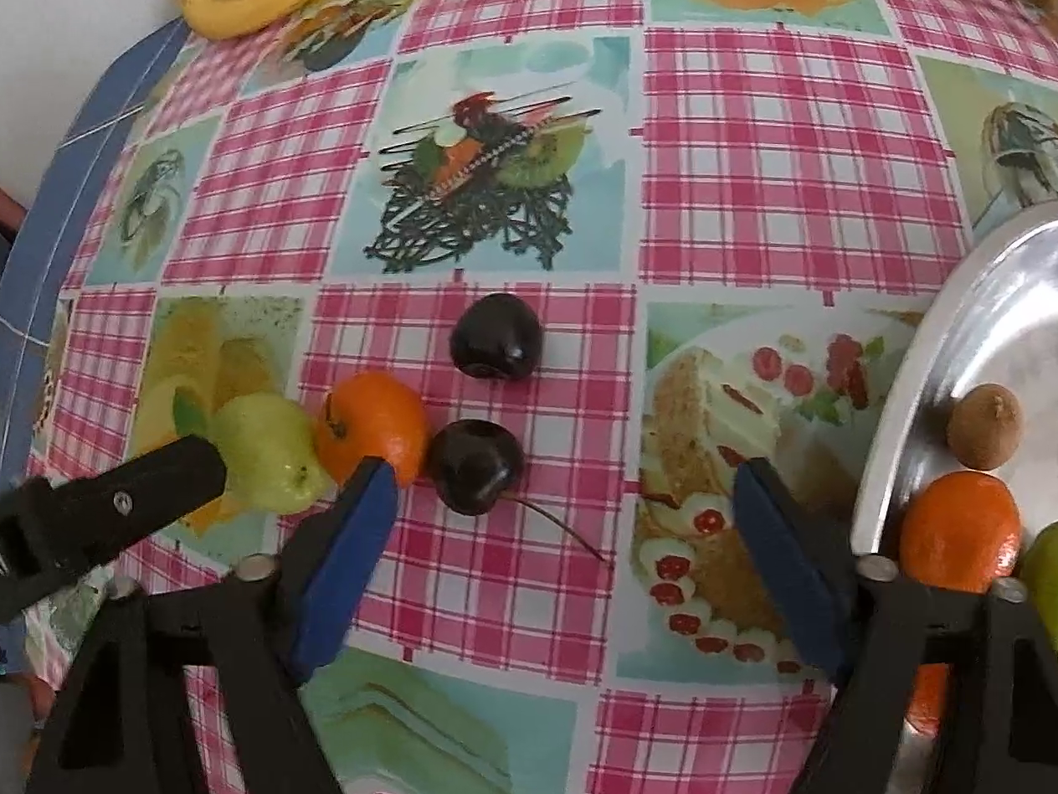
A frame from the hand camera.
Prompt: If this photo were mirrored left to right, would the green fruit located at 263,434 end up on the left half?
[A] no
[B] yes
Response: A

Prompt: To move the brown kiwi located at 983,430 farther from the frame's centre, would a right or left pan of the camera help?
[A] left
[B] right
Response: A

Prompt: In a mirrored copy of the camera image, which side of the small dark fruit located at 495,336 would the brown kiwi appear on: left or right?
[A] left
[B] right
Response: A

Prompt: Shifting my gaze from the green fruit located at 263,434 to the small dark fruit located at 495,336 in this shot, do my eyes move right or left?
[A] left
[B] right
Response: B

